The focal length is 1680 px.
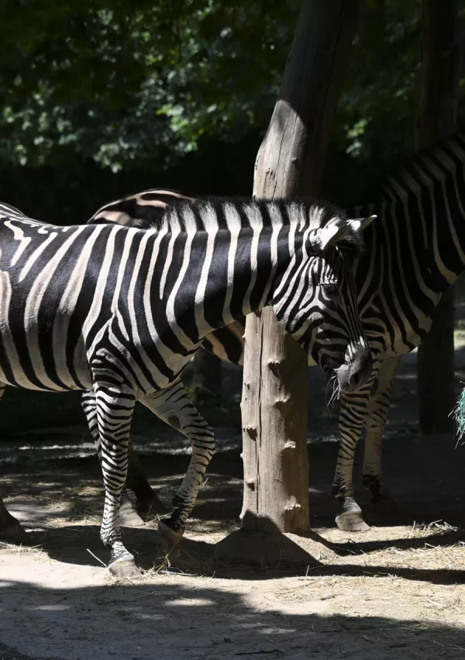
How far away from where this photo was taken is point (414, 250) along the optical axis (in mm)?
12828

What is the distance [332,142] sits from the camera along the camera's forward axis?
2577cm

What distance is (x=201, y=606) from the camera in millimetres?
8852

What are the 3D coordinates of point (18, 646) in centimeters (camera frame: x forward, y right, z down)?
(766, -98, 144)

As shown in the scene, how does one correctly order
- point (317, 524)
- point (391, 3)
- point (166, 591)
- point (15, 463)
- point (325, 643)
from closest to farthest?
1. point (325, 643)
2. point (166, 591)
3. point (317, 524)
4. point (15, 463)
5. point (391, 3)

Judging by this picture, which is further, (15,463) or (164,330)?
(15,463)

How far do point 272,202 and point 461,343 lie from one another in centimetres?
2770

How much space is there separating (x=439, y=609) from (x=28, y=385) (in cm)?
343

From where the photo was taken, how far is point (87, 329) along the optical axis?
1002 centimetres

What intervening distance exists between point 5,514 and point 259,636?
4079 mm

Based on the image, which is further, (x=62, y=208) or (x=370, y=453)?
(x=62, y=208)

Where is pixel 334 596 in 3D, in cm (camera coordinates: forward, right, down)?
(915, 56, 145)

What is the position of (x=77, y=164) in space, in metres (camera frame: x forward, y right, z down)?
(29.06, -2.68, -2.88)

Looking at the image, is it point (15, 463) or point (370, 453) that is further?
point (15, 463)

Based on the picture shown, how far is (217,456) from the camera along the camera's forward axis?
685 inches

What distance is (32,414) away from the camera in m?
20.2

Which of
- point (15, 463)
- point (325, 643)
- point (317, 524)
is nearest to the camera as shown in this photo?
point (325, 643)

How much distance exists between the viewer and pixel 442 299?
61.1ft

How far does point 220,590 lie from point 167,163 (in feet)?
58.5

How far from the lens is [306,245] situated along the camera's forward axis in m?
9.34

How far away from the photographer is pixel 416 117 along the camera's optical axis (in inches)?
687

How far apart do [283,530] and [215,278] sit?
209 cm

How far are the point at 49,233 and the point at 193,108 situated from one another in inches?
550
